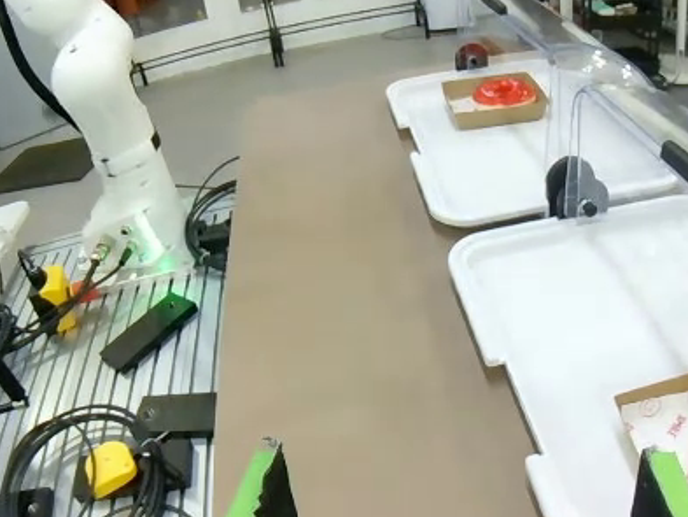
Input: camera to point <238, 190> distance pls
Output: Roughly 882mm
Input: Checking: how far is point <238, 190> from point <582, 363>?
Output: Roughly 548mm
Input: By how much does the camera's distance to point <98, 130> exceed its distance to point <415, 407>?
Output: Roughly 390mm
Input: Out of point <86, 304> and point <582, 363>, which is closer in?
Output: Point <582, 363>
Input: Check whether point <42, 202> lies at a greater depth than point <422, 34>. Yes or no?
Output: No
